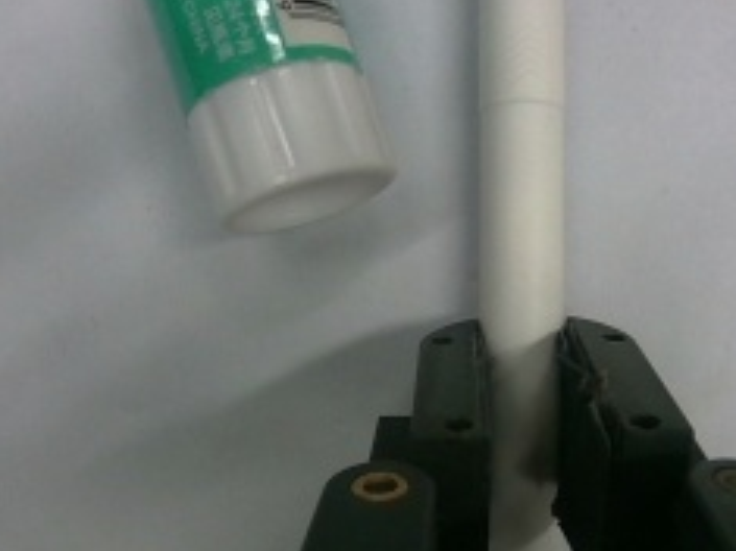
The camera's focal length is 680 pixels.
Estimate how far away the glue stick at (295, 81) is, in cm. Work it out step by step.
Actual span ≈ 2.2 cm
Opposite edges: (188, 115), (358, 62)
Span in pixels = √((358 - 188)² + (115 - 62)²) = 178 px
Depth = focal length × actual span / span in pixels = 680 × 2.2 / 178 = 8.4 cm
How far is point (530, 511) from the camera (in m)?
0.09
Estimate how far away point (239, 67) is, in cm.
8.0
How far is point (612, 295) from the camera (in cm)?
10.8
